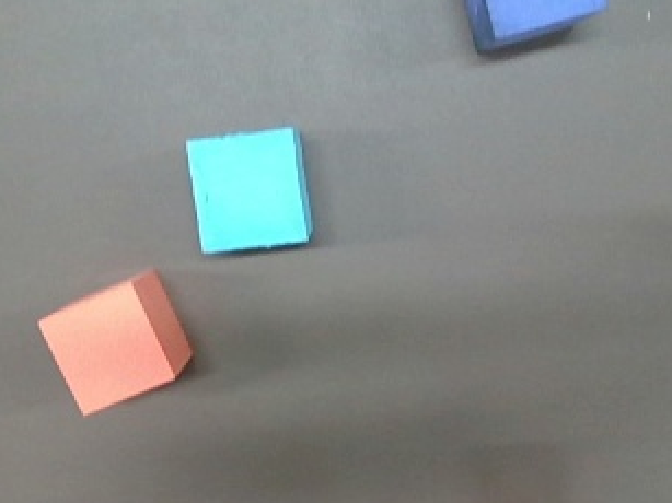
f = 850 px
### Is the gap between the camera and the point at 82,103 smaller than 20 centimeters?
no

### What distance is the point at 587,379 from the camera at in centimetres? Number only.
53.4

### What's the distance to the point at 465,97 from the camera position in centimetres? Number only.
51.1

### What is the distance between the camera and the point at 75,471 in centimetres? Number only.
54.0

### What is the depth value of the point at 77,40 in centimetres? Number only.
50.5

